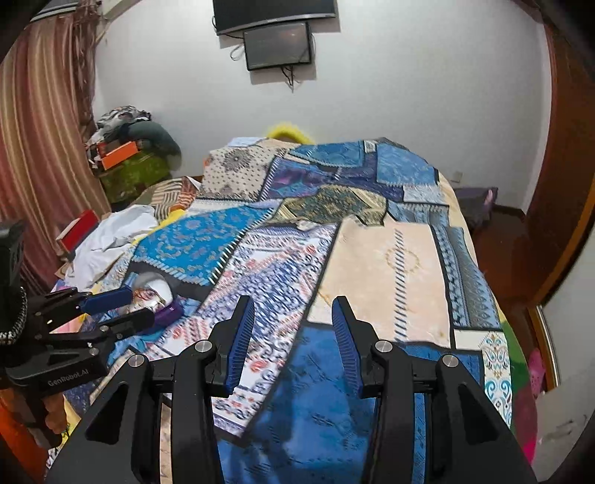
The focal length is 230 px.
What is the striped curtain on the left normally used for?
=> Covering a window or opening
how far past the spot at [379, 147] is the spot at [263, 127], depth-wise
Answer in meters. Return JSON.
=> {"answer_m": 0.688}
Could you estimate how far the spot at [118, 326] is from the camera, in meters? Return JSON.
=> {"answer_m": 0.128}
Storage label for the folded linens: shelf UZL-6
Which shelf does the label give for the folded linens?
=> The label gives shelf UZL-6 for the folded linens.
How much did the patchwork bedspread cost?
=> The photo can't tell me what the bedspread cost.
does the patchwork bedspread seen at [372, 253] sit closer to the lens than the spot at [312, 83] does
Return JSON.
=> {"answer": true}
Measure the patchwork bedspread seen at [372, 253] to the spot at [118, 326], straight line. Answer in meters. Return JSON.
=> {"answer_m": 0.315}
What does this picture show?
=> A bedroom with a bed under a patchwork cover, a pile of clothes and other items at the left, dark screen-like panels on the wall, and black gripper fingers in the foreground.
